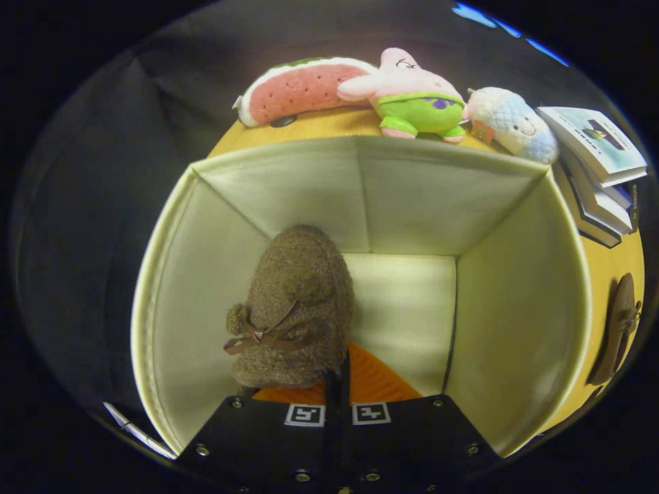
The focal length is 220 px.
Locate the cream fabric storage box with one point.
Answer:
(515, 302)

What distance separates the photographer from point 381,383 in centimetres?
8.6

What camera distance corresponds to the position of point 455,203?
0.119 m

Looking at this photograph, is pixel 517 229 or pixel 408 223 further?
pixel 408 223

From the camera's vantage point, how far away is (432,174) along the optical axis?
10.0 cm

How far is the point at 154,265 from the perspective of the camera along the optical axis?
3.74 inches

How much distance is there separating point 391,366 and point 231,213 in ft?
0.689

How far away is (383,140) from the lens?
8.6 centimetres

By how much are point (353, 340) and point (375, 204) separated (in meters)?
0.150

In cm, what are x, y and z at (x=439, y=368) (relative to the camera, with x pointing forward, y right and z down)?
(17.2, 10.7, 13.6)

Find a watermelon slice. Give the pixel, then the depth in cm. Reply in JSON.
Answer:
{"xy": [300, 89], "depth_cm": 29.2}

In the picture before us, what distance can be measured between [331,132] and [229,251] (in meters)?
0.310

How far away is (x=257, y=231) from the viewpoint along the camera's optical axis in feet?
0.618

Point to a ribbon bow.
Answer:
[283, 344]

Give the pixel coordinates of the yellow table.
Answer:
(611, 257)

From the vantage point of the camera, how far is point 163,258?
0.101 meters

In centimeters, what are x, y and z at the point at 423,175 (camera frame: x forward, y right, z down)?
(10.3, 4.7, -4.2)

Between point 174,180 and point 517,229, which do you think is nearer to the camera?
point 517,229

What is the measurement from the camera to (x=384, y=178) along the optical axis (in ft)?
0.366

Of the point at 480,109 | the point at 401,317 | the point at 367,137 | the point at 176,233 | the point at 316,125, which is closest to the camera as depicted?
the point at 367,137

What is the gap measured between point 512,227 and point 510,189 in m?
0.032
